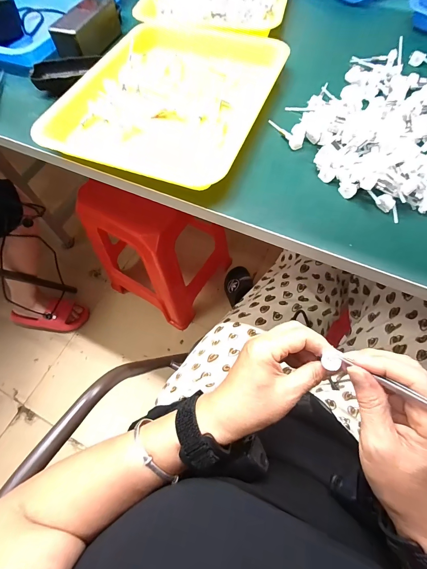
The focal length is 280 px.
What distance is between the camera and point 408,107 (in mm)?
359

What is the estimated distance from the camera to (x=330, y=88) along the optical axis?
42.4 cm

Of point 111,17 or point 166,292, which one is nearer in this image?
point 111,17

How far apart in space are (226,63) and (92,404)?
0.539 metres

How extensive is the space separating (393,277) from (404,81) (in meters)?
0.312

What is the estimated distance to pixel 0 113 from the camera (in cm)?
42.9

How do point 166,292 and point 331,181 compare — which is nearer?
point 331,181

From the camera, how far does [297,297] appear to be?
1.648 ft

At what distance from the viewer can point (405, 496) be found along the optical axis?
0.664 ft

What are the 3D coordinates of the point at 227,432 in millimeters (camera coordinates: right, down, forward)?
(12, 127, 241)

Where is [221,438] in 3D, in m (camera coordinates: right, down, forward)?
(0.007, 0.132, 0.241)

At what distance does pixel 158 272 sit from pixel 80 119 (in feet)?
1.318

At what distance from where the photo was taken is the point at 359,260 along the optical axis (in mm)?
326

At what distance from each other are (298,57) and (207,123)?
201 mm

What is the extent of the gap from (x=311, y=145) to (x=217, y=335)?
313mm

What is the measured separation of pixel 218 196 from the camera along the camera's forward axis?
0.333 metres

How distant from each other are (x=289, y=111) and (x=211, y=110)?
11.3cm

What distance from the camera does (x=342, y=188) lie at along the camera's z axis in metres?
0.329

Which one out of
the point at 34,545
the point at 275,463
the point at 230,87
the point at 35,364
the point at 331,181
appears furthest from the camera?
the point at 35,364

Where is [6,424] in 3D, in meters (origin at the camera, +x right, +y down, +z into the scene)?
(-0.692, 0.469, 0.942)

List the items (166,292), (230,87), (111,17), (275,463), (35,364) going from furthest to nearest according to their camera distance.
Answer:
1. (35,364)
2. (166,292)
3. (111,17)
4. (230,87)
5. (275,463)

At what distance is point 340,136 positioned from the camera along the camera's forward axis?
1.111 ft

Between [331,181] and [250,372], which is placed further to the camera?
[331,181]
